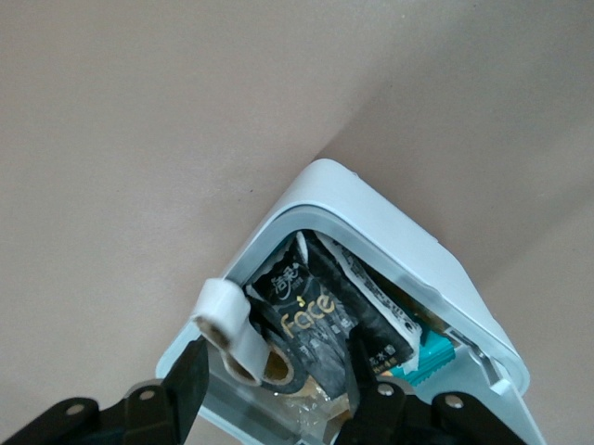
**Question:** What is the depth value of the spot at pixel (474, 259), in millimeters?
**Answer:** 272 millimeters

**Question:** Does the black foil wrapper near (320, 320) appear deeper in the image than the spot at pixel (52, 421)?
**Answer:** yes

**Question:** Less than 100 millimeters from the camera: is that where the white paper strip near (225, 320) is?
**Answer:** no

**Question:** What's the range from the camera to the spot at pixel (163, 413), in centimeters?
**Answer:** 10.1 centimeters

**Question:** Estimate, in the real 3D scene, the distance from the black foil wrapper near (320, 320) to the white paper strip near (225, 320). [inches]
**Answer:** 1.7 inches

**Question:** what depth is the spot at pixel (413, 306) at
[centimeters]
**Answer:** 18.1 centimeters

